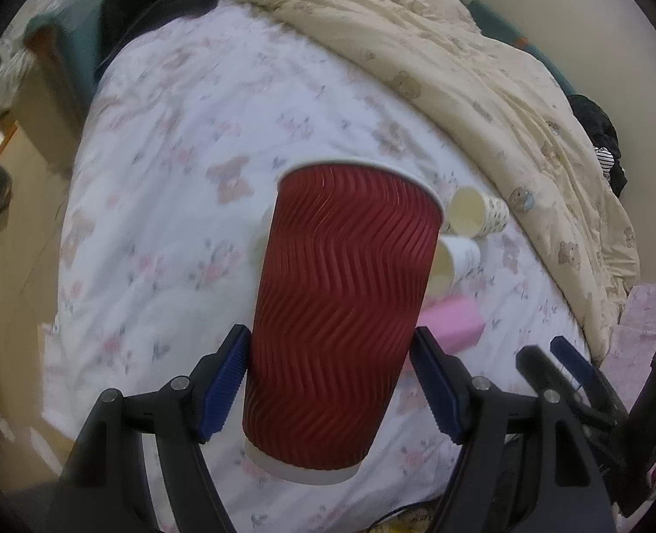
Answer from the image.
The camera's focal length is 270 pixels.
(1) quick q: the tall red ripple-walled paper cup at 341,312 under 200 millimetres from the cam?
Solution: Yes.
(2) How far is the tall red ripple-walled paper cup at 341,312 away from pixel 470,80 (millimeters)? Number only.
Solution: 597
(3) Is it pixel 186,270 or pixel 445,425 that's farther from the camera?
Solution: pixel 186,270
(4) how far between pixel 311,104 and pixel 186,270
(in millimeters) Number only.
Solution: 299
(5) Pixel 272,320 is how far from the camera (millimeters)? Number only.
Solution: 95
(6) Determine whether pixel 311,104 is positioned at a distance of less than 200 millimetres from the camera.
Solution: No.
